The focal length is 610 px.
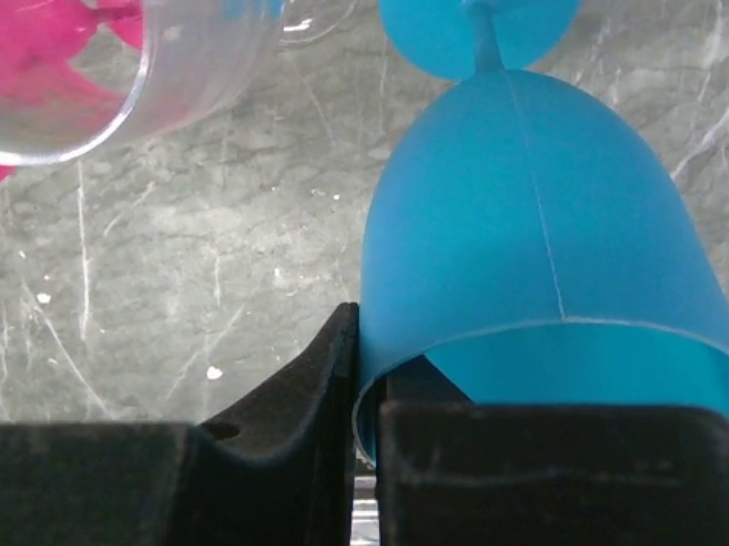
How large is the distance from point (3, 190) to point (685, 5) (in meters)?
0.34

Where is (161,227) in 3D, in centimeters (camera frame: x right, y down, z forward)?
(-10.6, -2.4, 32.3)

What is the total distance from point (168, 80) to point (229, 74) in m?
0.03

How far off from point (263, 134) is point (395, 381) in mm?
217

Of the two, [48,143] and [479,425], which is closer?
[479,425]

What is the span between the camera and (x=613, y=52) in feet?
0.81

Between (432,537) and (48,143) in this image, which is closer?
(432,537)

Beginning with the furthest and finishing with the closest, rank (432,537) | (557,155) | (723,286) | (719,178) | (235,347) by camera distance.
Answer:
(235,347), (723,286), (719,178), (557,155), (432,537)

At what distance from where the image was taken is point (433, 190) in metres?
0.11

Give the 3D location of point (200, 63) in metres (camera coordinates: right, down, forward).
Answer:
(-0.030, -0.039, 0.111)

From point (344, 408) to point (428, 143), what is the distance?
0.06 m

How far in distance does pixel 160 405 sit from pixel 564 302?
1.133 ft

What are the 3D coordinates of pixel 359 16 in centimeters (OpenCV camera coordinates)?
(-0.2, -11.1, 25.5)

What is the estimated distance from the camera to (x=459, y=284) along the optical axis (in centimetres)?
9.8

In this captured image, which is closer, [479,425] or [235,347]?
[479,425]

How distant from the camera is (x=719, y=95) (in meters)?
0.25

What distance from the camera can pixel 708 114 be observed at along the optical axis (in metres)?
0.25

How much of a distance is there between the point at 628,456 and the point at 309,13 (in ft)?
0.85

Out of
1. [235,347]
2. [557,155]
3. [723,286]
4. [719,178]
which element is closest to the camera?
[557,155]

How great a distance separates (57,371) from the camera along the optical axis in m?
0.39

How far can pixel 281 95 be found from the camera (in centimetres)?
27.8

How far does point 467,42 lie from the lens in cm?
22.1

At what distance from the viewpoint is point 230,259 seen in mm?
326
